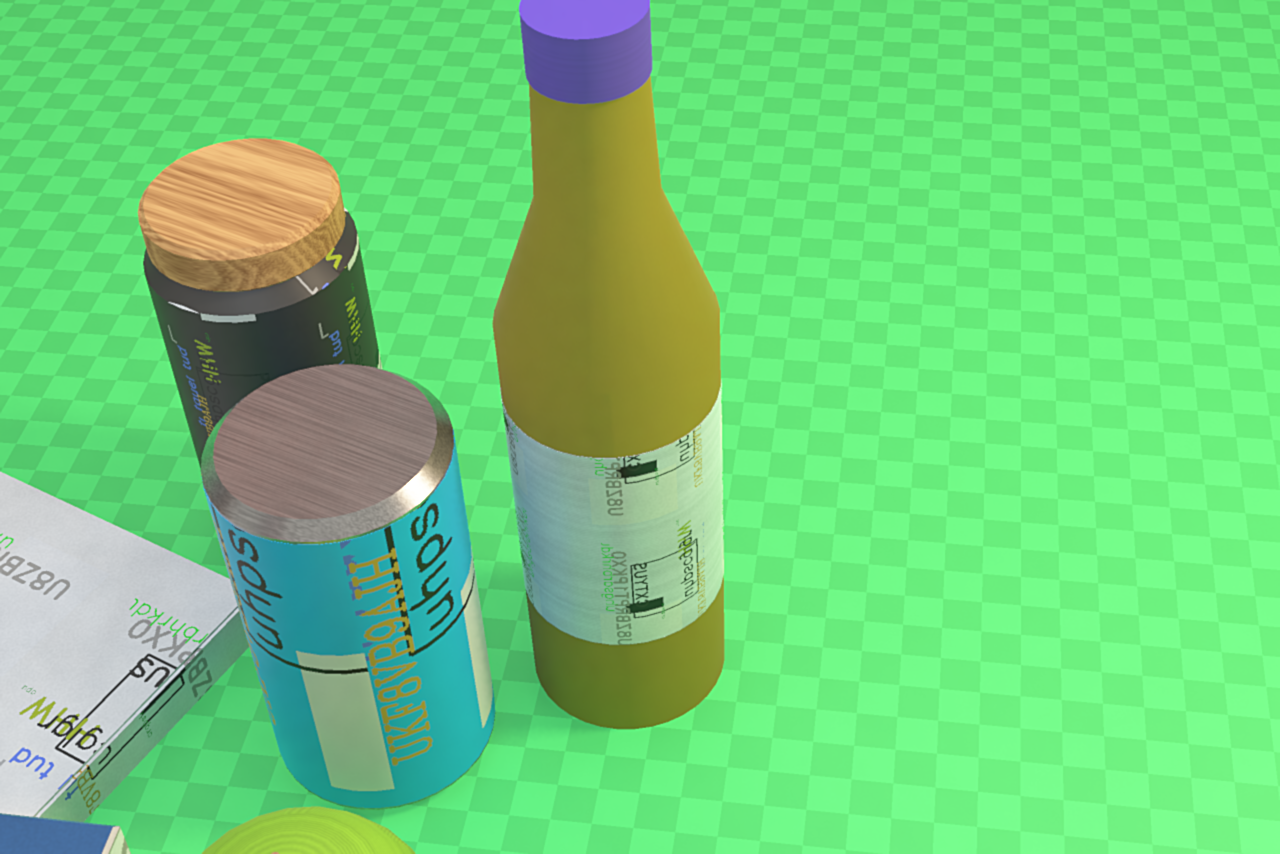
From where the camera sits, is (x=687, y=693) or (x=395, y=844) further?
(x=687, y=693)

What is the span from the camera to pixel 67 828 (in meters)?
0.349

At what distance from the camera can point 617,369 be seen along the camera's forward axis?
46.2cm

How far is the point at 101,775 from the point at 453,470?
0.509 ft

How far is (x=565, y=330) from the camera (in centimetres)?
46.0

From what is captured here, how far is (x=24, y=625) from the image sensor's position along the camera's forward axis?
575 mm

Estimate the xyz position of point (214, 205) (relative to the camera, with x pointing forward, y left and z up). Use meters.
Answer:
(0.528, 0.122, 0.063)

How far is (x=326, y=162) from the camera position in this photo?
543 mm

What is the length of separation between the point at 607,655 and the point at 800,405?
159mm

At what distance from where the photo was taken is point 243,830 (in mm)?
465

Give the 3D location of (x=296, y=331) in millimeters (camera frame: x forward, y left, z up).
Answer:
(533, 99, 28)

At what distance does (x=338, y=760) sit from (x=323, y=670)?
0.041 metres

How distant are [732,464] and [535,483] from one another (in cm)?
15.4

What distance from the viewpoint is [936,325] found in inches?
27.14

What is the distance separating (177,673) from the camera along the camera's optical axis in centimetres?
56.0

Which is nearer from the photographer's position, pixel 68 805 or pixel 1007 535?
pixel 68 805

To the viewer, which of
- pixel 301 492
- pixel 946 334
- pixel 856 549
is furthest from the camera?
pixel 946 334
